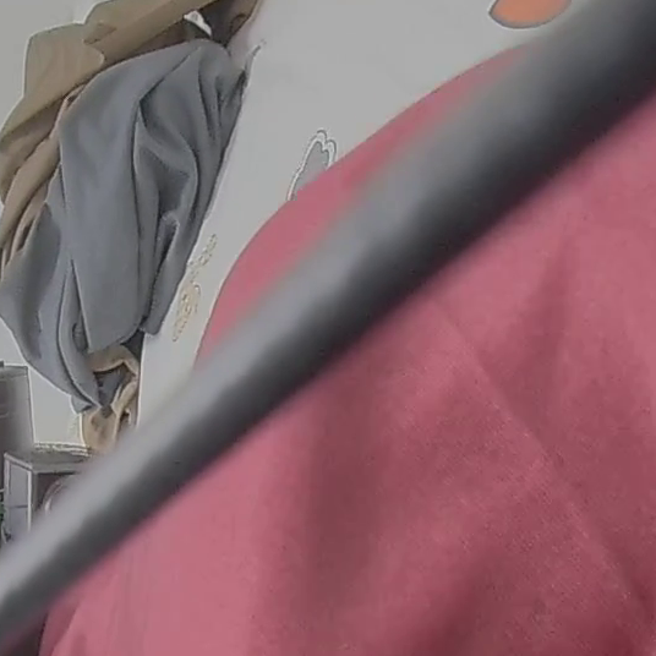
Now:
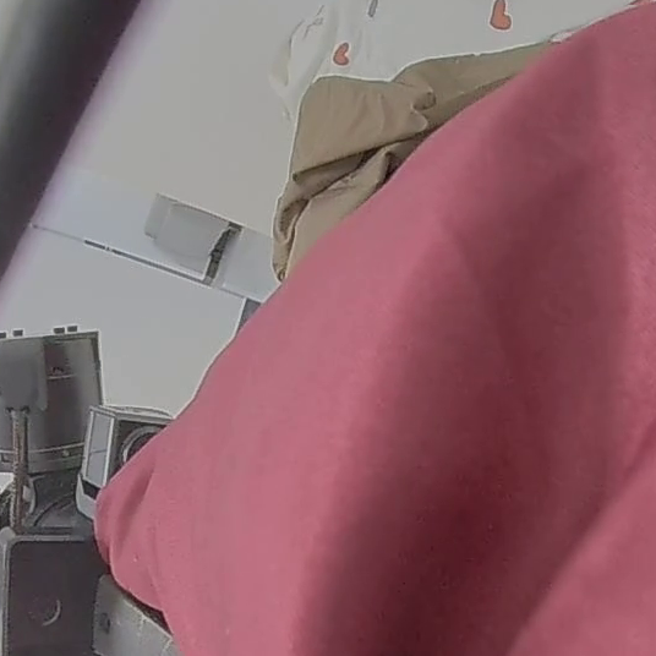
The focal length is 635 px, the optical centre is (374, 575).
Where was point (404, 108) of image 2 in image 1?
[80, 47]
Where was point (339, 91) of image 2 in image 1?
[42, 43]
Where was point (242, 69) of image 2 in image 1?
hidden
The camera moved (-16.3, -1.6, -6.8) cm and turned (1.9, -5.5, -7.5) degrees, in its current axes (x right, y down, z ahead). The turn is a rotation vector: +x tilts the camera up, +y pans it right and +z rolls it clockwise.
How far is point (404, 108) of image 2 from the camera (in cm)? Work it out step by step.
Same point in image 1: (80, 47)
Lens distortion: too large to triangulate
Depth by eye ≈ 48.6 cm
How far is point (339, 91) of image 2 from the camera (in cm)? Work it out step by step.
Same point in image 1: (42, 43)
Lens distortion: too large to triangulate
Depth by eye ≈ 54.5 cm
